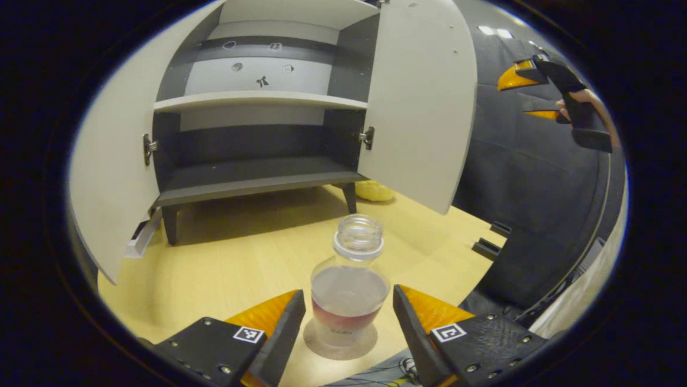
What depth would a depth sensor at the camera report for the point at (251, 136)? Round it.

54 centimeters

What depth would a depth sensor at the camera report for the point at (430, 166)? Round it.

30 centimeters

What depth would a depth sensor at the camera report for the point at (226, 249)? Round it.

30 centimeters

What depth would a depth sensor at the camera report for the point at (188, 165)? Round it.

45 centimeters

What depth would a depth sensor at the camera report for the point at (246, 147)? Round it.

55 centimeters

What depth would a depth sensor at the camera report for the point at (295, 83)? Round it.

55 centimeters

